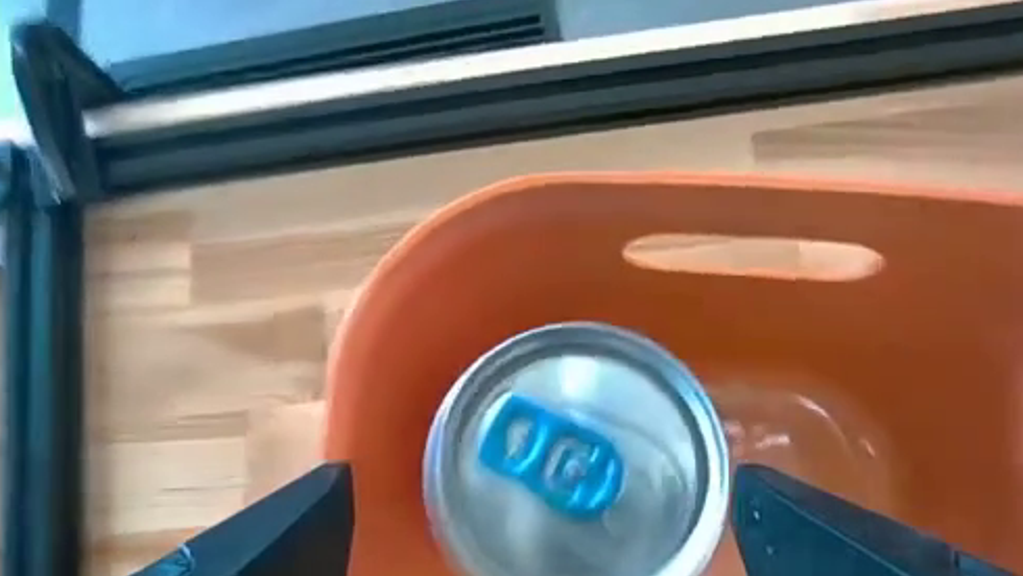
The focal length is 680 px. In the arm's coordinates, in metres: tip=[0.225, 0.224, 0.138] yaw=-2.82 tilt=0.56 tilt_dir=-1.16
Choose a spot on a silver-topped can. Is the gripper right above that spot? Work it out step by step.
Silver-topped can: pixel (573, 472)
Where the gripper would land: (545, 493)
Offset right in the image: about 0.004 m
Offset up in the image: about 0.004 m
Image right, in the arm's axes = (cos(yaw), sin(yaw)) = (cos(-2.82), sin(-2.82)) = (-0.949, -0.316)
Image up, in the arm's axes = (-sin(yaw), cos(yaw)) = (0.316, -0.949)
Move = offset right * image right + offset up * image up = 0.004 * (-0.949, -0.316) + 0.004 * (0.316, -0.949) = (-0.003, -0.005) m
Target = tip + move = (0.225, 0.224) + (-0.003, -0.005) = (0.222, 0.219) m
Distance to move = sqrt((-0.003)^2 + (-0.005)^2) = 0.006 m
Lined up (within 0.02 m)? 0.006 < 0.02, so yes
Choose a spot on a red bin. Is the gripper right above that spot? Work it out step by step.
Red bin: pixel (980, 264)
Where the gripper would land: (545, 493)
Offset right in the image: about 0.111 m
Offset up in the image: about 0.059 m
Image right, in the arm's axes = (cos(yaw), sin(yaw)) = (cos(-2.82), sin(-2.82)) = (-0.949, -0.316)
Image up, in the arm's axes = (-sin(yaw), cos(yaw)) = (0.316, -0.949)
Move = offset right * image right + offset up * image up = 0.111 * (-0.949, -0.316) + 0.059 * (0.316, -0.949) = (-0.087, -0.091) m
Target = tip + move = (0.225, 0.224) + (-0.087, -0.091) = (0.138, 0.133) m
Distance to move = sqrt((-0.087)^2 + (-0.091)^2) = 0.126 m
Lined up (within 0.02 m)? 0.126 >= 0.02, so no
